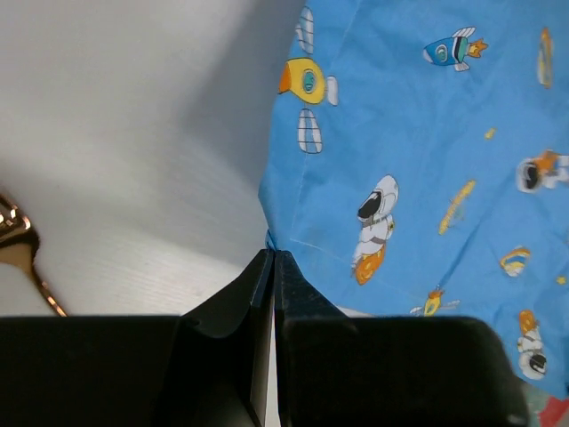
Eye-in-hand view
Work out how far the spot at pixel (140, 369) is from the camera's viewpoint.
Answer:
3.0 centimetres
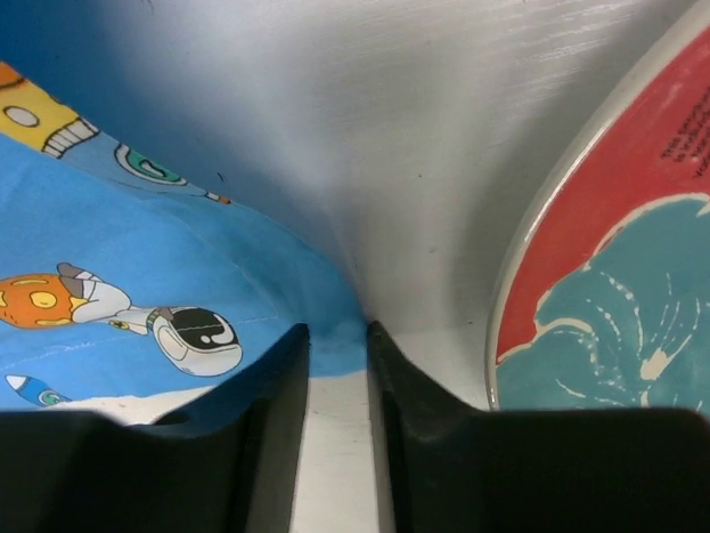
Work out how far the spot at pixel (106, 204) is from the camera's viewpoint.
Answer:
12.2 centimetres
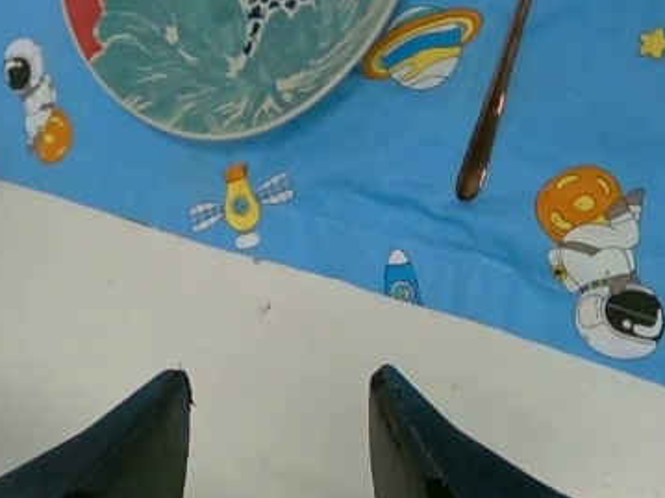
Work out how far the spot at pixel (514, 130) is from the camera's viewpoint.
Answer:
32.8 centimetres
